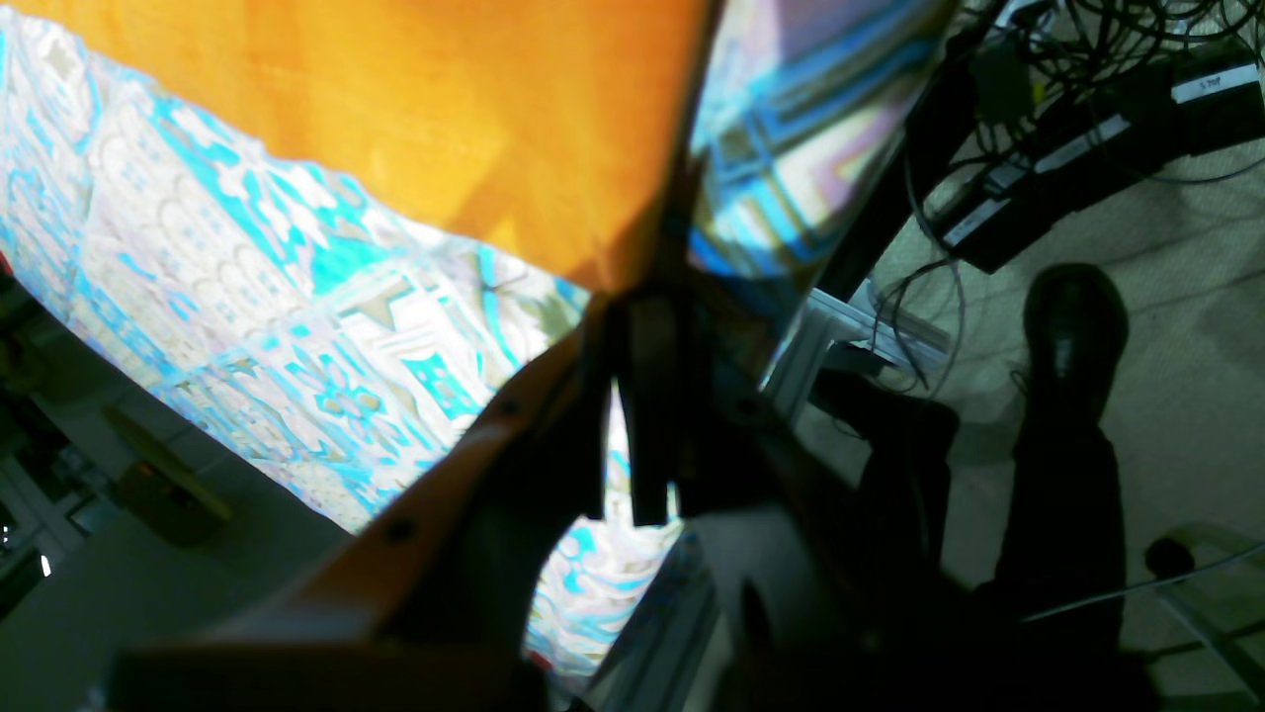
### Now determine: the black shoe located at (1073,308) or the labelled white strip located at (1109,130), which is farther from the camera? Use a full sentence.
Measured from the camera, the farther of the black shoe located at (1073,308) and the labelled white strip located at (1109,130) is the black shoe.

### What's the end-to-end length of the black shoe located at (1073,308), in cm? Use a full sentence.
Lengthwise, the black shoe located at (1073,308) comes in at around 22.7 centimeters.

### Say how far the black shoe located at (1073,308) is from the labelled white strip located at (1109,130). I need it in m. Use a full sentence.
A straight line from the black shoe located at (1073,308) to the labelled white strip located at (1109,130) would be 0.254 meters long.

